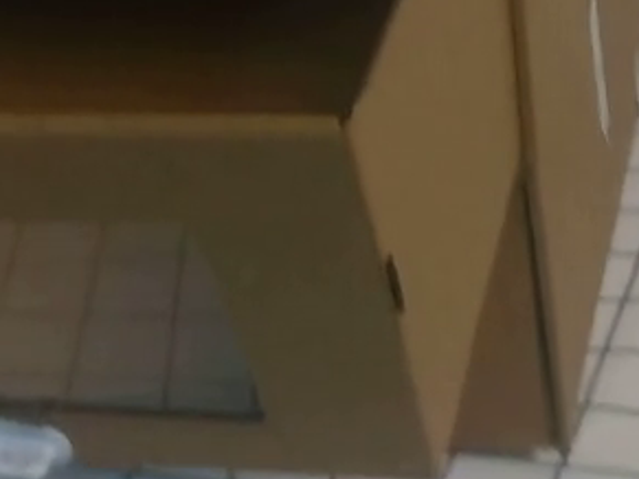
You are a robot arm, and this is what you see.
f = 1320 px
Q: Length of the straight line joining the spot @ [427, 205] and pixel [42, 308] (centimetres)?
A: 10.8
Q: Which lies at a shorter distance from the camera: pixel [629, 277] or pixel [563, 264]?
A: pixel [563, 264]
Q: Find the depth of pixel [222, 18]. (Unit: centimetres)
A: 58.7
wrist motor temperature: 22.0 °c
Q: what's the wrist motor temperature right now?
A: the wrist motor is at 22.0 °c.
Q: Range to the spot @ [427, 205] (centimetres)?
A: 35.3
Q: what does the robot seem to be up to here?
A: maybe handling or reaching into a box
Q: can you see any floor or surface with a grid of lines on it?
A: yes, there's a pale surface with dark grid lines, like tiles.
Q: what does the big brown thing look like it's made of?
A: it looks like it's made of cardboard.
